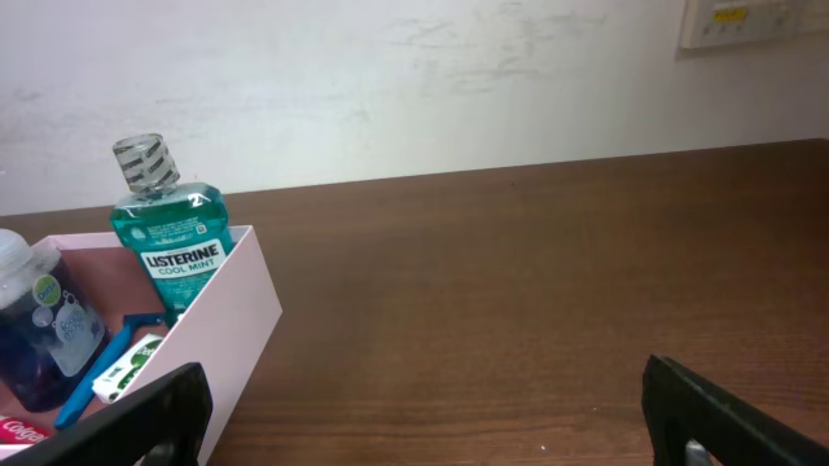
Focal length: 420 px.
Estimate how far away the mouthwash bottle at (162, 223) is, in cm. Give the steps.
Physical size ~ 7.9 cm
Edges: (124, 245), (219, 192)
Size in the image = sqrt((219 - 124)**2 + (245 - 192)**2) = 109 px
Depth = focal length * physical size / size in the image = 420 * 7.9 / 109 = 30.4 cm
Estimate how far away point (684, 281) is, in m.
0.364
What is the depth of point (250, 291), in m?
0.334
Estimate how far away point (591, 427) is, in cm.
26.0
